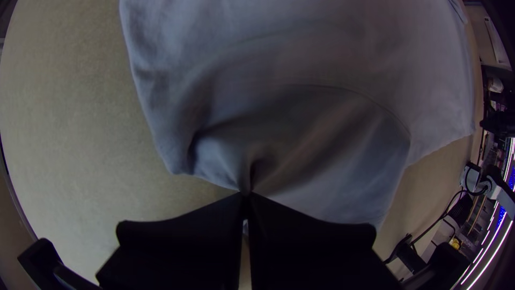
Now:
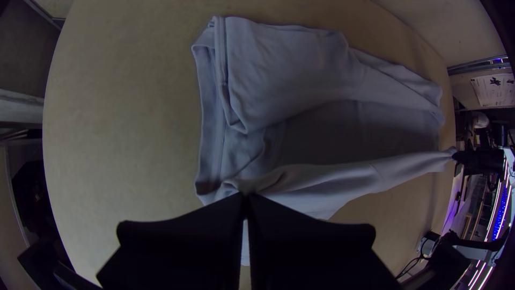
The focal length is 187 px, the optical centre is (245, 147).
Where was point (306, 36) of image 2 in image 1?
out of view
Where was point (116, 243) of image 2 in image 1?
[27, 109]
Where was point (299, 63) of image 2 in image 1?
out of view
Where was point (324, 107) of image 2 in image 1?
out of view
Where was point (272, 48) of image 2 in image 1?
out of view
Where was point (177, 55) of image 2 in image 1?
out of view
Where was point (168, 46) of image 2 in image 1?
out of view
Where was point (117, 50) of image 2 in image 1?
out of view
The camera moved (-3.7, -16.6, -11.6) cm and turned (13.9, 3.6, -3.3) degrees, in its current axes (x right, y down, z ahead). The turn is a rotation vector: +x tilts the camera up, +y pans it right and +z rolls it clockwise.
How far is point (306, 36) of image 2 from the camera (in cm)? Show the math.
In image 1: out of view, so can't triangulate
Depth ~ 20.0 cm
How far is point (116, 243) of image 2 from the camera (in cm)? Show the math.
In image 1: (27, 109)
Lens distortion: too large to triangulate
Depth ~ 18.6 cm
